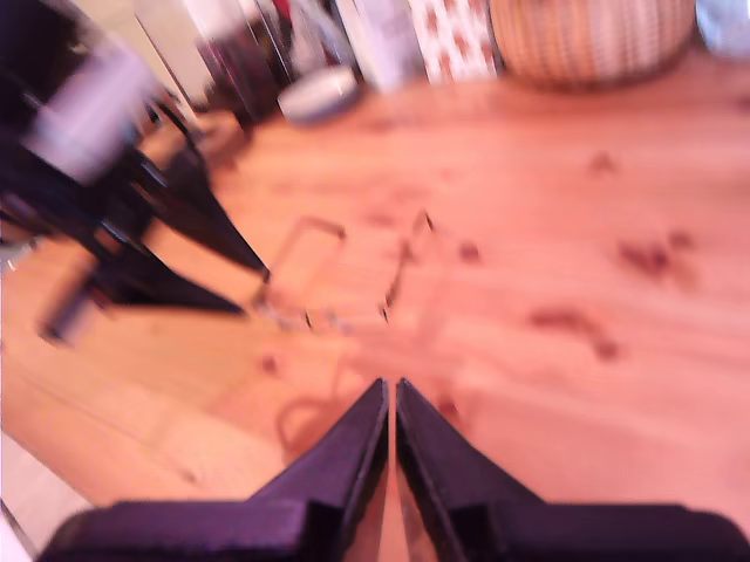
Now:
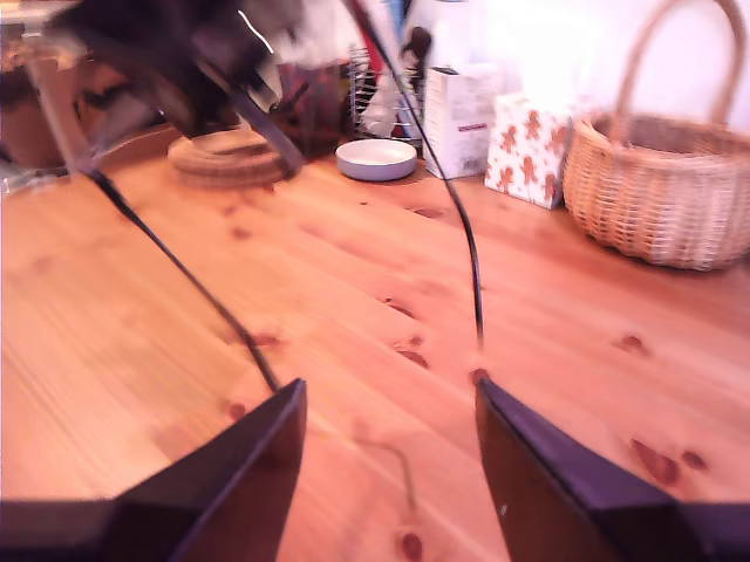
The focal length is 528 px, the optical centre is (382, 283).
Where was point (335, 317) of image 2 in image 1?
[328, 254]
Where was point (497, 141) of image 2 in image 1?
[421, 29]
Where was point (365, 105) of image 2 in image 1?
[289, 50]
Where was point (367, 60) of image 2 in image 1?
[271, 5]
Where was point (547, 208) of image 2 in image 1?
[493, 75]
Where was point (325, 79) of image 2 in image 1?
[243, 42]
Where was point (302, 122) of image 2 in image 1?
[239, 92]
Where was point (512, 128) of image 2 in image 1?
[429, 10]
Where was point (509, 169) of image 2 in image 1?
[444, 53]
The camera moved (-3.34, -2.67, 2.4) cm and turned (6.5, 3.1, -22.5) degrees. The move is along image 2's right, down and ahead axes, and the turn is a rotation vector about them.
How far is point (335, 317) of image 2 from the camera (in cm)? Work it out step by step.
Same point in image 1: (328, 254)
Lens distortion: small
With the camera's turn undone = (328, 254) rotated by (-6.5, -3.1, 22.5) degrees = (303, 288)
Parallax in x = 303 − 335 = -32 px
Pixels from centre = 303 − 382 = -79 px
Depth = (focal length × move right − pixels from centre × move ahead) ÷ parallax = (528 × (-3.34) − (-79) × 2.4) ÷ (-32) = (-1763.52 − (-189.6)) ÷ (-32) = -1573.92 ÷ (-32) = 49.2 cm
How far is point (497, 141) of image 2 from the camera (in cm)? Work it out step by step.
Same point in image 1: (421, 29)
Lens distortion: small
With the camera's turn undone = (421, 29) rotated by (-6.5, -3.1, 22.5) degrees = (470, 126)
Parallax in x = 470 − 497 = -27 px
Pixels from centre = 470 − 382 = 88 px
Depth = (focal length × move right − pixels from centre × move ahead) ÷ parallax = (528 × (-3.34) − 88 × 2.4) ÷ (-27) = (-1763.52 − 211.2) ÷ (-27) = -1974.72 ÷ (-27) = 73.1 cm
